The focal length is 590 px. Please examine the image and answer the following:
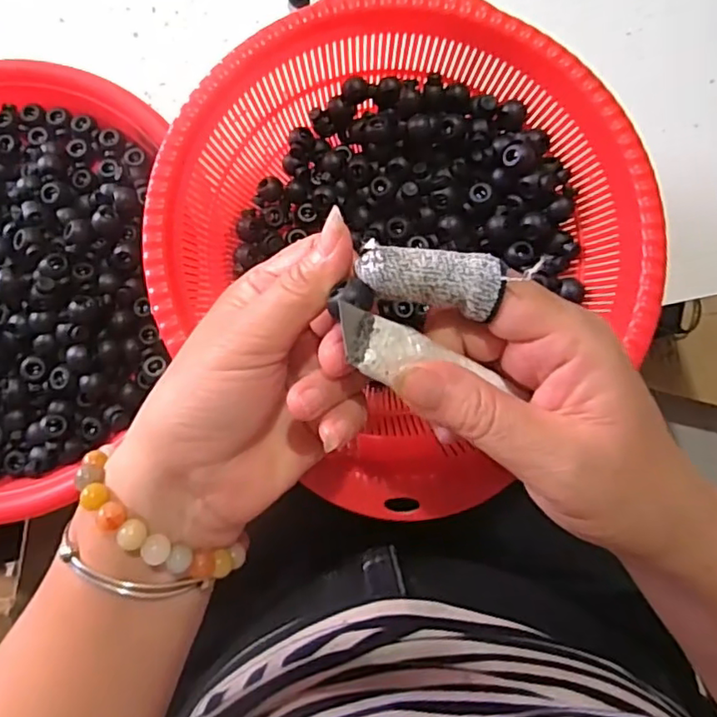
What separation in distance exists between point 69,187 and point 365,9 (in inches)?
7.73

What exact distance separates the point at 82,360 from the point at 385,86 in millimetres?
225

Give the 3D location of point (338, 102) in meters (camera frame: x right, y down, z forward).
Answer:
(-0.012, -0.148, 0.315)

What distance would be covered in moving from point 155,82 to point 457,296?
0.895ft

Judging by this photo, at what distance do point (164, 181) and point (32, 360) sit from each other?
0.13 m

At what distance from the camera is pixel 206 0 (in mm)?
350

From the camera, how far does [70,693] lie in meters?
0.24

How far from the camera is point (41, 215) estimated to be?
0.31 meters

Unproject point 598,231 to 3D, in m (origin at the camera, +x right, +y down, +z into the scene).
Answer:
(0.122, -0.069, 0.303)

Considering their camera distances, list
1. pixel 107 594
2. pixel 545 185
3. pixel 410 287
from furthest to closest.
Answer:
pixel 545 185
pixel 107 594
pixel 410 287

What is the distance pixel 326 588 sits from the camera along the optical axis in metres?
0.37

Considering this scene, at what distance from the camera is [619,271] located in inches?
11.41

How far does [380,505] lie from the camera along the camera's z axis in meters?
0.27

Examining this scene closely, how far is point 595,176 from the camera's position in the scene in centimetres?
29.7

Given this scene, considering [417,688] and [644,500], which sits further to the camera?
[417,688]

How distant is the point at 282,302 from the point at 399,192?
0.15 metres

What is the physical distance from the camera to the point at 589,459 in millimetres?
191

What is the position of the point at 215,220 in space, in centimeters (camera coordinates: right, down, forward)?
(-8.2, -8.0, 31.8)

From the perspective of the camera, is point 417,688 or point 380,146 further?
point 380,146

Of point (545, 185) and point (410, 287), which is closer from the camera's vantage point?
point (410, 287)

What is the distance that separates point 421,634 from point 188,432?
185 mm

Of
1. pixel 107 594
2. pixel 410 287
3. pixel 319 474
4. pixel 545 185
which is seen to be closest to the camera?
pixel 410 287

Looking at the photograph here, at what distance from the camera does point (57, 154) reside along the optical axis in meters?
0.33
